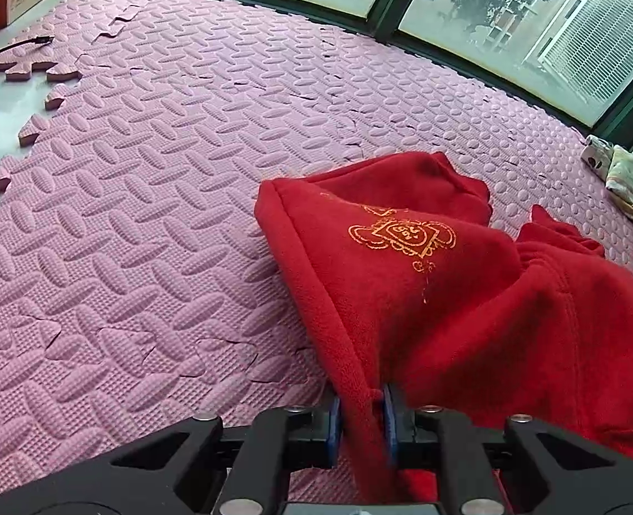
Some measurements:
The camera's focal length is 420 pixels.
Taking depth into account, what's the distance between the point at x=415, y=265 and the point at x=206, y=186, in inches? Tell me briefly.
Around 6.9 in.
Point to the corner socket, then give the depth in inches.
I don't see a corner socket.
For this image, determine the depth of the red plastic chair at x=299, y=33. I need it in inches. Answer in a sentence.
I can't see the red plastic chair here.
So how far is the point at x=372, y=112 from the point at x=65, y=3, in inches? Tell me briefly.
Just about 19.2 in.
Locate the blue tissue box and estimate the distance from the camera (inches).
I don't see any blue tissue box in this image.
In this picture, how far from the camera is the pink foam mat at x=138, y=166, in inches? Tell me briefly.
About 11.3 in.
